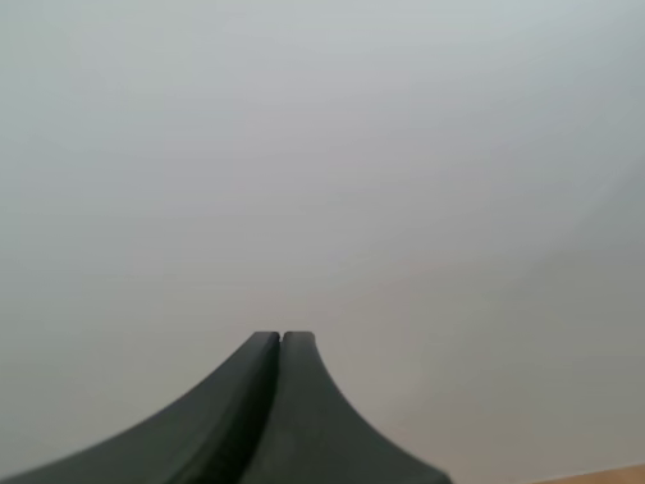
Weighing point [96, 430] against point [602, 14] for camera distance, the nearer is point [602, 14].
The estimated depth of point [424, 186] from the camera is 563 mm.
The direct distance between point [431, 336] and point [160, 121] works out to 400 mm.
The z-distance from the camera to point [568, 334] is 602 mm.
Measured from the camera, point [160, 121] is 543 mm away.
